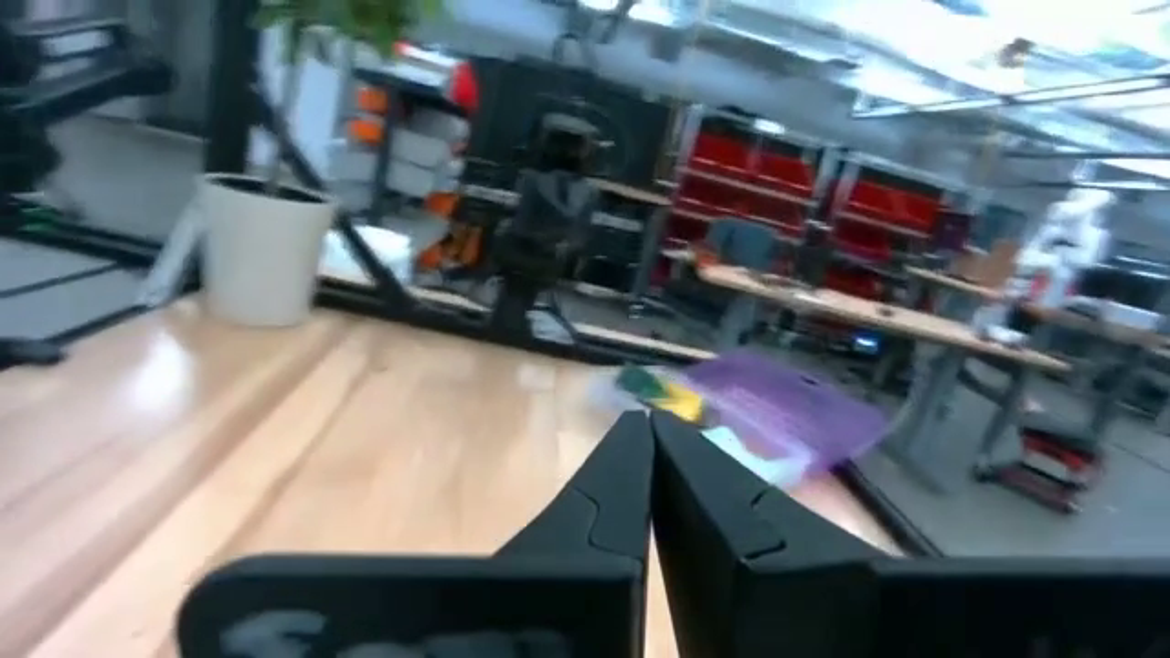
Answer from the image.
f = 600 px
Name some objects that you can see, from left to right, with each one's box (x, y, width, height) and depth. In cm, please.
wooden workbench: [0, 302, 614, 356], 39.7 cm
white plant pot: [199, 174, 137, 153], 58.6 cm
green potted plant: [199, 0, 243, 327], 58.1 cm
green and yellow object: [616, 366, 88, 56], 61.4 cm
red storage bin: [667, 199, 46, 44], 438.1 cm
purple bag: [682, 351, 206, 124], 70.2 cm
red storage bin: [686, 133, 65, 46], 433.6 cm
wooden workbench: [700, 265, 369, 106], 253.3 cm
red storage bin: [753, 152, 62, 47], 443.3 cm
red storage bin: [826, 267, 55, 33], 377.4 cm
red storage bin: [841, 181, 100, 55], 456.0 cm

